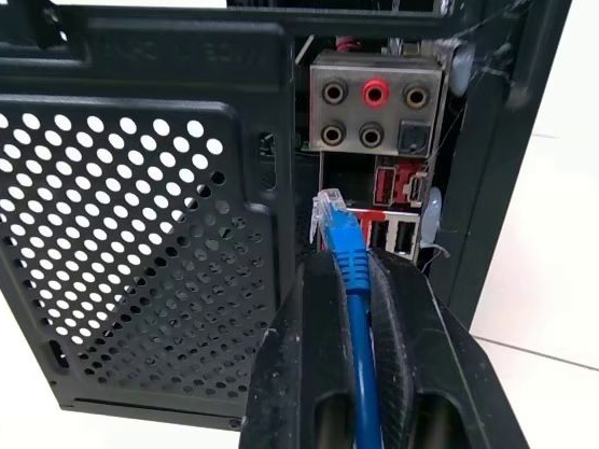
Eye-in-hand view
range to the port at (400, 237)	14.0 centimetres
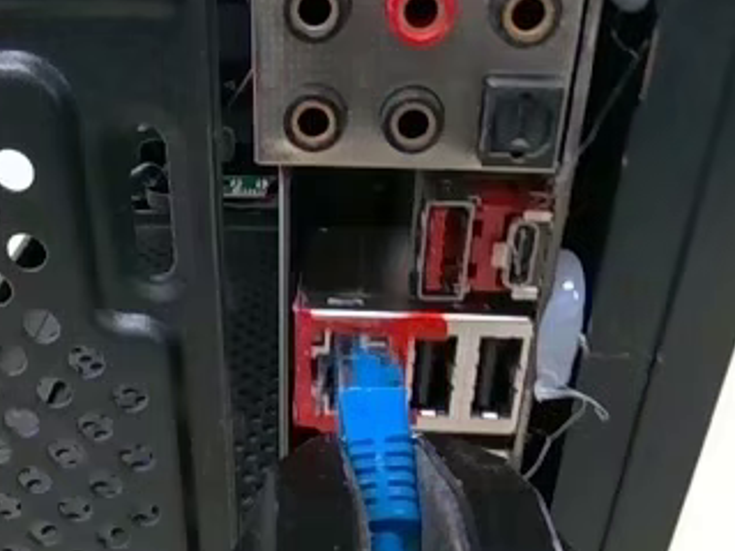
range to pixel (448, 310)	11.9 centimetres
